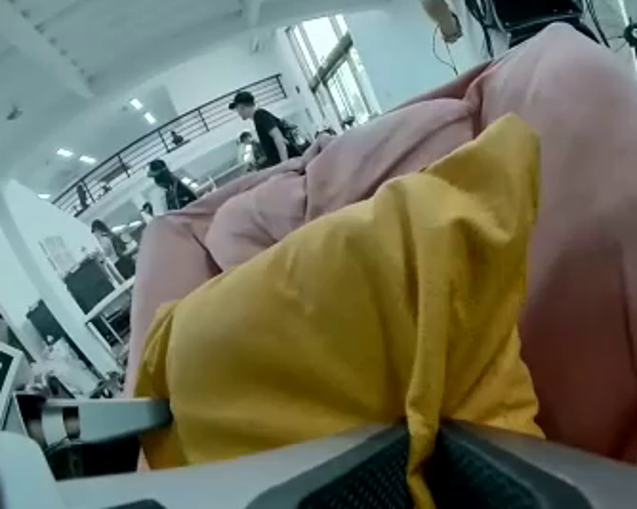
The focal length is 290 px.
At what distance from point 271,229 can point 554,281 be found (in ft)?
0.950

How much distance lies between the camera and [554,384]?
127mm

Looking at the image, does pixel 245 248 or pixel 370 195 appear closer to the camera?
pixel 370 195

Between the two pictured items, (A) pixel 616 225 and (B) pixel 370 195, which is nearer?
(A) pixel 616 225

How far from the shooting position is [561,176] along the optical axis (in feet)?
0.460

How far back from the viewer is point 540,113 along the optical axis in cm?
16.0

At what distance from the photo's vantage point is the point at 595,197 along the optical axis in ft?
0.383

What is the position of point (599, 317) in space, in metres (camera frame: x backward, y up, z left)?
(-0.107, -0.035, -0.155)

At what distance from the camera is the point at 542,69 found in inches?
6.35

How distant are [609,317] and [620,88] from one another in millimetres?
160

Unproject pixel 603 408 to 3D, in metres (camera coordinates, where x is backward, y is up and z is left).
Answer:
(-0.099, -0.094, -0.162)

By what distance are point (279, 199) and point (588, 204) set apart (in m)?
0.297

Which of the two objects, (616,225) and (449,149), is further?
(449,149)

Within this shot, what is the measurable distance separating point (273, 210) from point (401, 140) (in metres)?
0.161

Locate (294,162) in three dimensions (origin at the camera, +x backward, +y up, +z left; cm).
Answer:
(-36.9, 11.4, 3.3)

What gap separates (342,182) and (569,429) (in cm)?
28.8

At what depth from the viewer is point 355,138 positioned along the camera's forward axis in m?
0.292

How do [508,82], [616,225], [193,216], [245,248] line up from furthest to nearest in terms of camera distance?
[193,216] > [245,248] > [508,82] > [616,225]

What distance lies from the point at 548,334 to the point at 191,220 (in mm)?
472

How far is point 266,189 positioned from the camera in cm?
35.7

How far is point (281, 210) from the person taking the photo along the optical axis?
1.094ft

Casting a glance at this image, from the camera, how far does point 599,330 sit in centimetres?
10.6

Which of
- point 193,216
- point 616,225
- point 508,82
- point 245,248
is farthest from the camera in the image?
point 193,216
